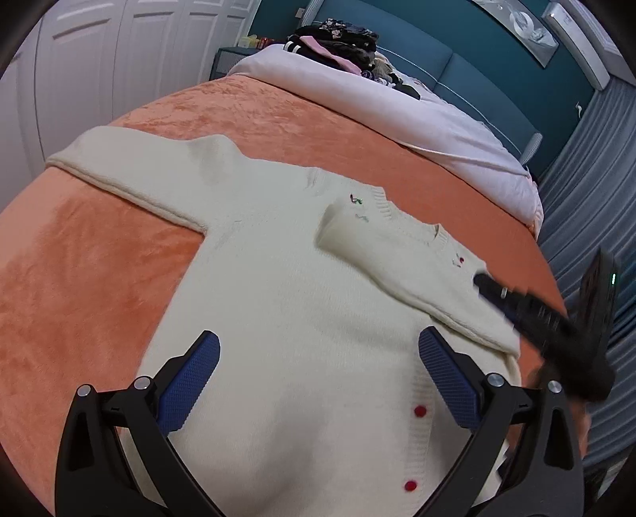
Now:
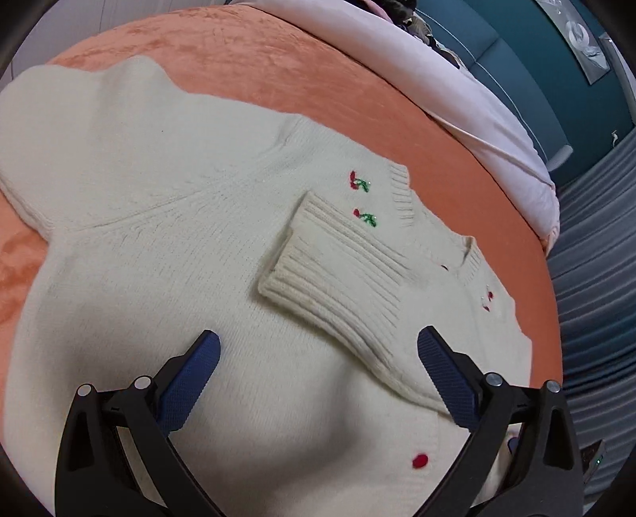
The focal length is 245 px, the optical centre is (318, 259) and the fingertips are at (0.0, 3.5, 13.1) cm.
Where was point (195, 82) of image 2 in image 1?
[247, 150]
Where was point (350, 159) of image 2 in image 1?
[348, 188]
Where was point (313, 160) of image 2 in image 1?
[329, 190]
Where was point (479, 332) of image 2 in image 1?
[454, 279]
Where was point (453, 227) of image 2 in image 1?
[423, 220]
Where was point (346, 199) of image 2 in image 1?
[350, 209]
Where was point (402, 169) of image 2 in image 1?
[380, 189]
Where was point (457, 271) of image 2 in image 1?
[429, 244]
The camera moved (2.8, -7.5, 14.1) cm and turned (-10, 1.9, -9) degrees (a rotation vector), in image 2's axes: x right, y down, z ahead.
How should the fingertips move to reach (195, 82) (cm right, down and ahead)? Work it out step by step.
Same point in image 1: (247, 150)
Lens distortion: too large to triangulate
Depth by eye ≈ 16.8 cm
Right of the camera ≈ -11.9 cm
Down from the camera ≈ -17.0 cm
Offset = (right, down, depth) - fingertips = (-11.9, -17.0, 16.8) - (0.0, 3.5, 13.1) = (-11.9, -20.5, 3.7) cm
Between the fingers? no
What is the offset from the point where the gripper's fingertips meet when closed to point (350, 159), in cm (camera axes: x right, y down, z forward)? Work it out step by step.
Same point in image 1: (348, 188)
Lens distortion: too large to triangulate
Depth by eye ≈ 19.8 cm
Right of the camera ≈ 2.8 cm
Down from the camera ≈ -8.6 cm
Offset = (right, down, depth) - fingertips = (2.8, -8.6, 19.8) - (0.0, 3.5, 13.1) = (2.8, -12.1, 6.7) cm
Between the fingers? no
